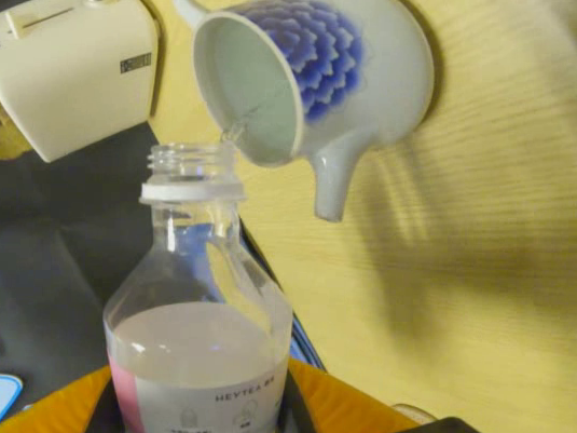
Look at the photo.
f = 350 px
the surface at (115, 143) z distance from camera ... 43.9 centimetres.
distance from camera to the surface at (106, 265) ... 41.7 centimetres.
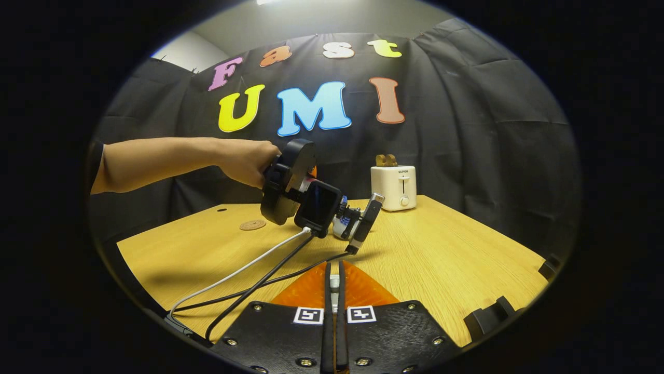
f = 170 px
the surface at (408, 112) z distance from camera ... 68.0 centimetres.
distance from camera to the surface at (419, 127) ... 68.9 centimetres.
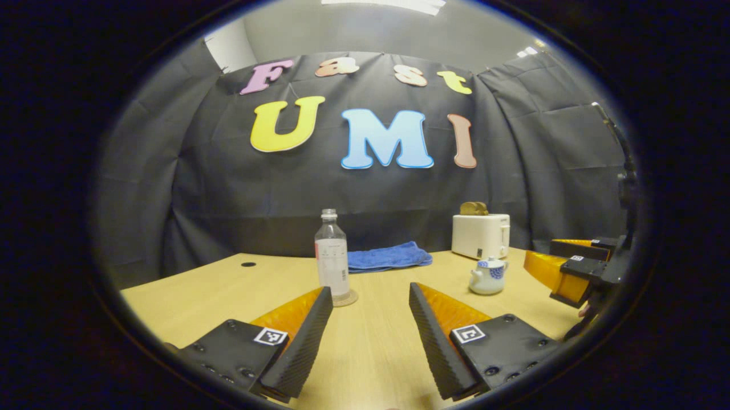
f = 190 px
the surface at (361, 330) z distance from camera ... 24.0 centimetres.
distance from camera to the surface at (380, 203) ... 69.3 centimetres.
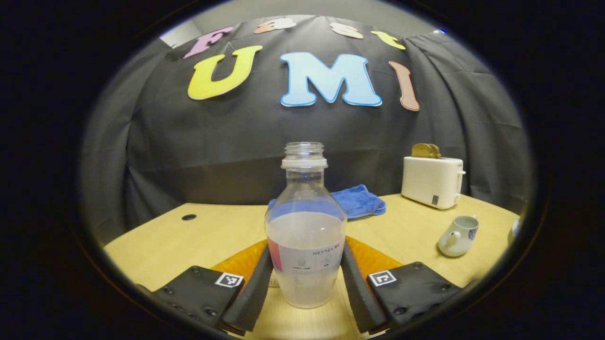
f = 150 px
the surface at (362, 236) z distance from camera ... 28.7 centimetres.
distance from camera to the surface at (308, 205) ... 9.4 centimetres.
